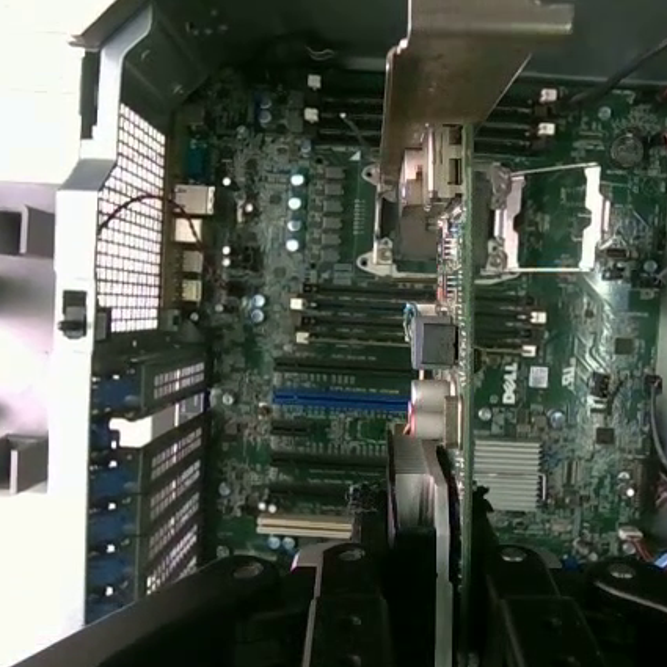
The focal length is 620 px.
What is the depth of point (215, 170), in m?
0.39
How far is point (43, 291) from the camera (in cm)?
41.2
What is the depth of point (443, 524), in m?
0.12
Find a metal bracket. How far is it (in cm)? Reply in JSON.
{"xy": [474, 24], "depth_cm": 9.1}
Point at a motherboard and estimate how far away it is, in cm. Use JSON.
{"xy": [311, 267], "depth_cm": 39.3}
